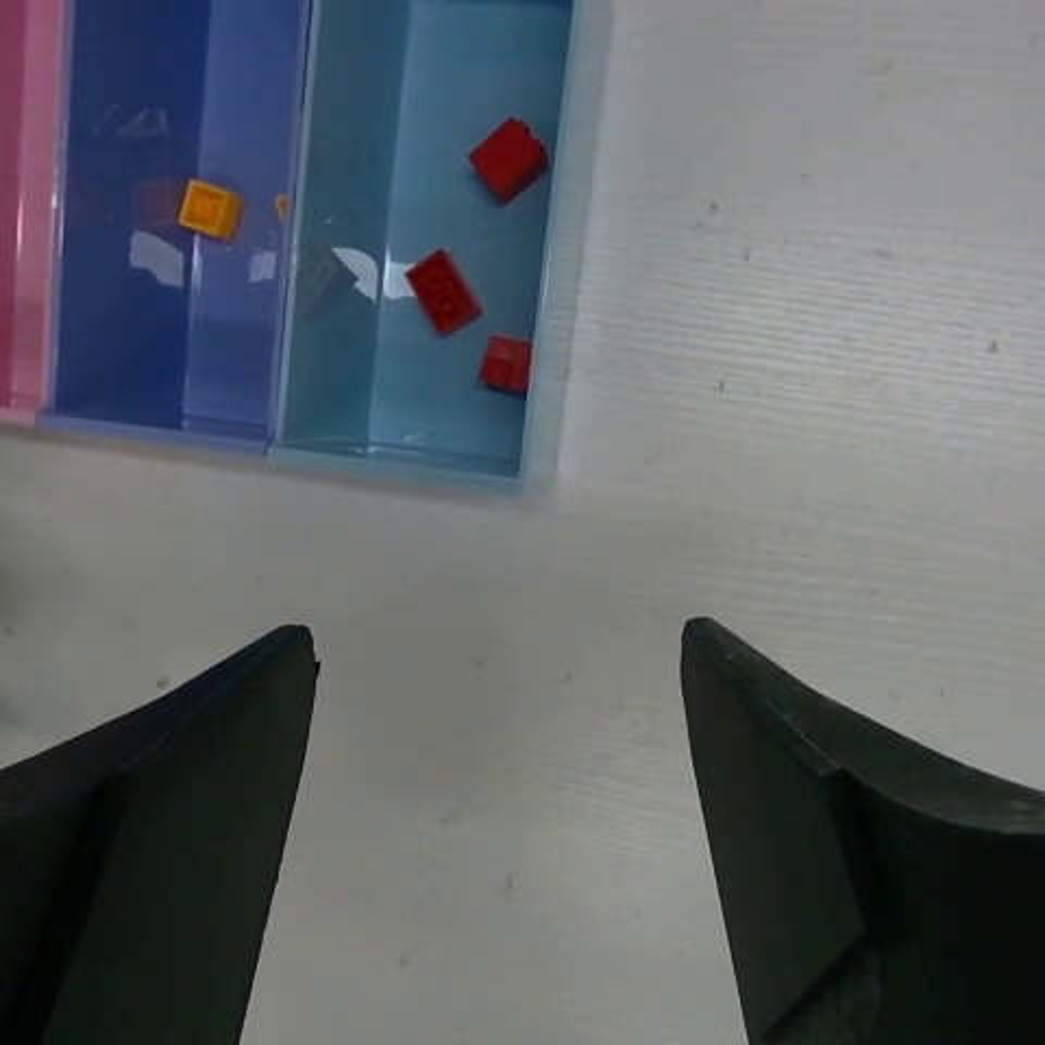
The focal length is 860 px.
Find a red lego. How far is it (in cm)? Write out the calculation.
Pixel: (510, 162)
Edge pixels: (484, 182), (535, 138)
Size in the image = sqrt((535 - 484)^2 + (182 - 138)^2) = 67 px
Physical size ≈ 2.1 cm
Distance = focal length * physical size / size in the image = 860 * 2.1 / 67 = 27.0 cm
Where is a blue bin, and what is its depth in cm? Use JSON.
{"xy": [181, 85], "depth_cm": 29.5}
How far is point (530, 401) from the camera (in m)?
0.232
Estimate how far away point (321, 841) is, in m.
0.334
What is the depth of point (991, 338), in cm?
27.7
